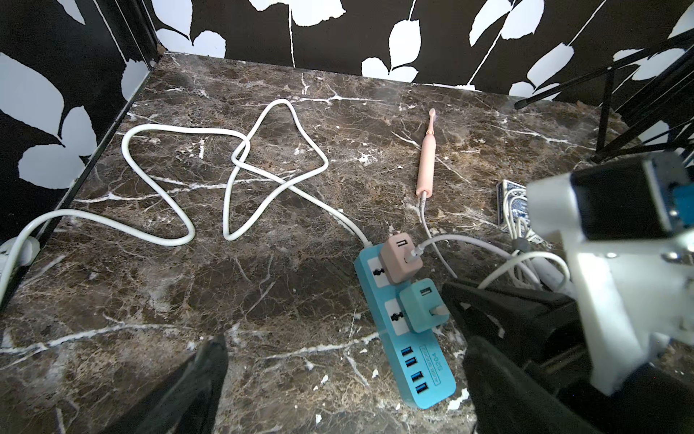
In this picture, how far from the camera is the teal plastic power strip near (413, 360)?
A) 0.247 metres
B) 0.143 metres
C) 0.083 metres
A) 0.247 metres
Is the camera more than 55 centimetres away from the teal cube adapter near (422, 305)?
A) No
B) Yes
A) No
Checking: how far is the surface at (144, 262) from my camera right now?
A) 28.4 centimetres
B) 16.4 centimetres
A) 28.4 centimetres
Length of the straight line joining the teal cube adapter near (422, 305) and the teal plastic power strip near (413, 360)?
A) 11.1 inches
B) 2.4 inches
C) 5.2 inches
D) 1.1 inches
B) 2.4 inches
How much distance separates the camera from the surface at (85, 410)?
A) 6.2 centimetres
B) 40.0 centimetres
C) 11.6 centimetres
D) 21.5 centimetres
D) 21.5 centimetres
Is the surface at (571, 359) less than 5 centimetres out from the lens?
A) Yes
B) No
B) No
